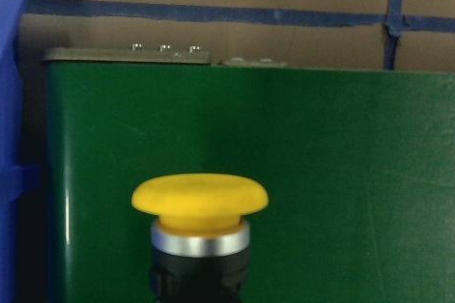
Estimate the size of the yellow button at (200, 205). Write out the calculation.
Physical size ≈ 4.0 cm
Edges: (132, 205), (267, 205)
Size in pixels = 267 − 132 = 135 px
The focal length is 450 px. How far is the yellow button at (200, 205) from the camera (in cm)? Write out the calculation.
Depth = focal length × physical size ÷ size in pixels = 450 × 4.0 ÷ 135 = 13.3 cm
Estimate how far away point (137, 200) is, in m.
0.133
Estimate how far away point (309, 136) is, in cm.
22.3
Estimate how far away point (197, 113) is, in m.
0.217
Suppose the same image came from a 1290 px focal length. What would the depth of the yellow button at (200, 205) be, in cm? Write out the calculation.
Depth = focal length × physical size ÷ size in pixels = 1290 × 4.0 ÷ 135 = 38.2 cm
